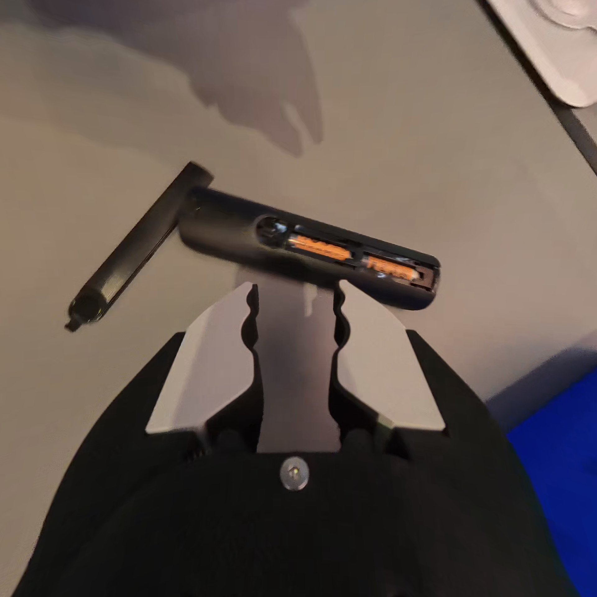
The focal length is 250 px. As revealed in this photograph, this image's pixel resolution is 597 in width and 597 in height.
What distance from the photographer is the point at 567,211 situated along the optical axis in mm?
225

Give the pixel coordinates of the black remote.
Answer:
(310, 252)

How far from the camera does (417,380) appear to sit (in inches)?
2.93

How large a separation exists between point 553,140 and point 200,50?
321 millimetres

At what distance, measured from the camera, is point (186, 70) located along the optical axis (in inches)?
7.54

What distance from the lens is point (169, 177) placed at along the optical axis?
0.581ft

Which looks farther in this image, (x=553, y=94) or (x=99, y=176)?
(x=553, y=94)

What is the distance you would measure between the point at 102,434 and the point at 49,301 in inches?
5.70

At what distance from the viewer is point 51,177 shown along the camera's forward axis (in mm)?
166

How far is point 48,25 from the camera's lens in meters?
0.181

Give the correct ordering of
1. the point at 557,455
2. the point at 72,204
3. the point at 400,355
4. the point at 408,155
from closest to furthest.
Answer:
1. the point at 400,355
2. the point at 557,455
3. the point at 72,204
4. the point at 408,155

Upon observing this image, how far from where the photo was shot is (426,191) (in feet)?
0.677

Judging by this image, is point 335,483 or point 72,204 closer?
point 335,483

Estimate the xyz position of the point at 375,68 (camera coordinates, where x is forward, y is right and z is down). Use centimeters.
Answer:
(21.8, 6.7, -20.0)

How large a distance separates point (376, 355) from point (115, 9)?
31.0 cm

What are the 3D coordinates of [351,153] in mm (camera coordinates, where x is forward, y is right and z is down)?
(202, 42, -117)

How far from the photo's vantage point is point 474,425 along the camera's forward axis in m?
0.062

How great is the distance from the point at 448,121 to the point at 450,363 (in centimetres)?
20.8
